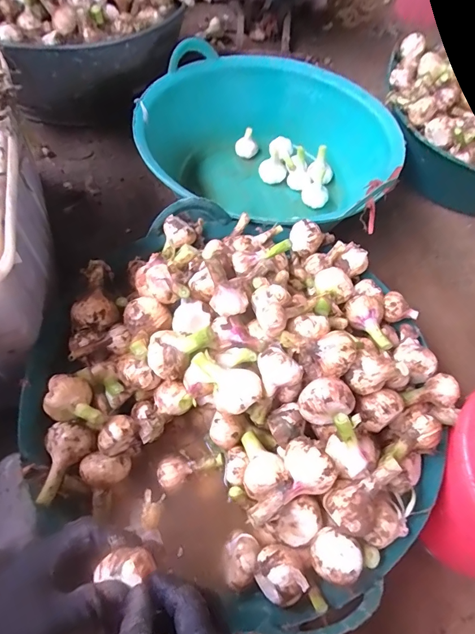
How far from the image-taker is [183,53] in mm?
892

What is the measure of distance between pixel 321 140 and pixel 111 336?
76.4 cm

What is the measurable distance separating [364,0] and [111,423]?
5.921ft

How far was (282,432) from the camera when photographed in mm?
450

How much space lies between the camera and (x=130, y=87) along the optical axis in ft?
3.400

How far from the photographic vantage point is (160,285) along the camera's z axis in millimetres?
478

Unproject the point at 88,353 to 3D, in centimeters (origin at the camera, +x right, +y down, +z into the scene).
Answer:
(-19.8, 4.9, 51.4)

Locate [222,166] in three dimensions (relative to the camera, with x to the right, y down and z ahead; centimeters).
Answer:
(-3.9, -38.4, 98.7)

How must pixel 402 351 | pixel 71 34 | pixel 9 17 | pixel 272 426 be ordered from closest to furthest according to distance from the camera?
pixel 272 426, pixel 402 351, pixel 71 34, pixel 9 17

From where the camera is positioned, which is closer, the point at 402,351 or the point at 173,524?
the point at 173,524

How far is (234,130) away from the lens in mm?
1005

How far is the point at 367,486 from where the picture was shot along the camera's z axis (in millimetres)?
413

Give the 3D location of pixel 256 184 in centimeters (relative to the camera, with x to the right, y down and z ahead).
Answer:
(4.7, -32.4, 95.2)

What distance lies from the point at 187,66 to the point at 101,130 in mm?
315

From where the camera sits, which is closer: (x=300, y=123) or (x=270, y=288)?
(x=270, y=288)

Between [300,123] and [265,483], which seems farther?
[300,123]

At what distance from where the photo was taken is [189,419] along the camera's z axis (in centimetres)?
52.7

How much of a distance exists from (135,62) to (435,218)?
82.9 centimetres

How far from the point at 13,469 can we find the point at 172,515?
258 mm

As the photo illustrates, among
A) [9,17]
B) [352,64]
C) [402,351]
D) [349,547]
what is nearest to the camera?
[349,547]

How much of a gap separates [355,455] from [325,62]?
4.267 ft

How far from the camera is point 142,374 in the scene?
0.458 meters

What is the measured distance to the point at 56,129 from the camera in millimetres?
1088
